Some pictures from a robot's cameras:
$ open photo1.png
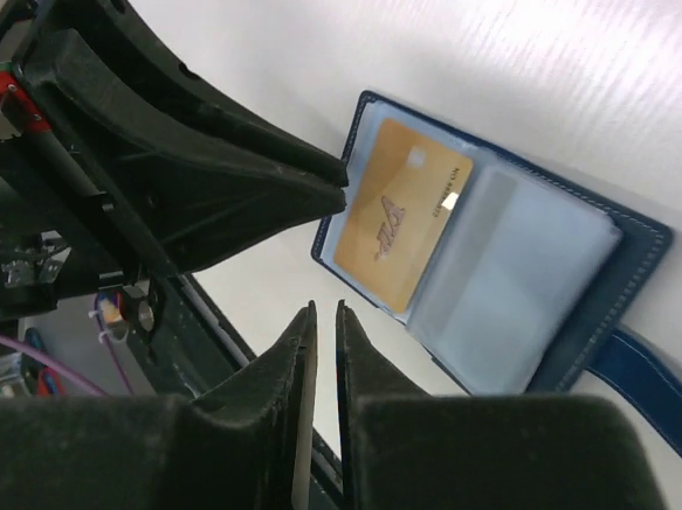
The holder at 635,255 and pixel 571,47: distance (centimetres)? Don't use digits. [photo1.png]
Eight centimetres
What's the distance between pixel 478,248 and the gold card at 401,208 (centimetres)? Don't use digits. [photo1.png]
Four centimetres
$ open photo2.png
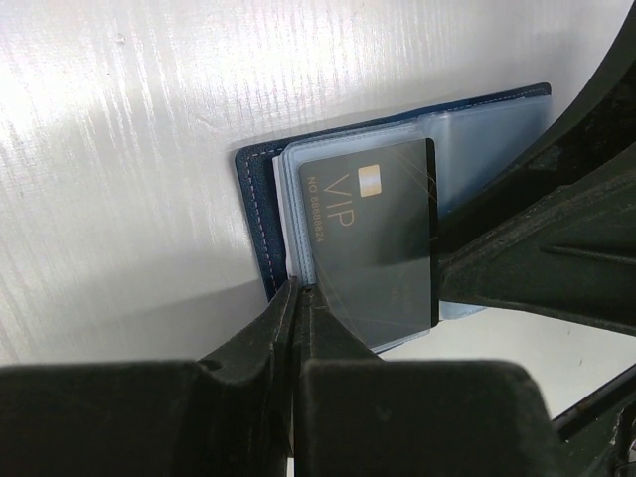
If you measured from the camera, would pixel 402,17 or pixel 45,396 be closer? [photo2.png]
Pixel 45,396
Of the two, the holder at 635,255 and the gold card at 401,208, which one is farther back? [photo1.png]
The gold card
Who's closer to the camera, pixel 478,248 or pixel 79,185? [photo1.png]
Pixel 79,185
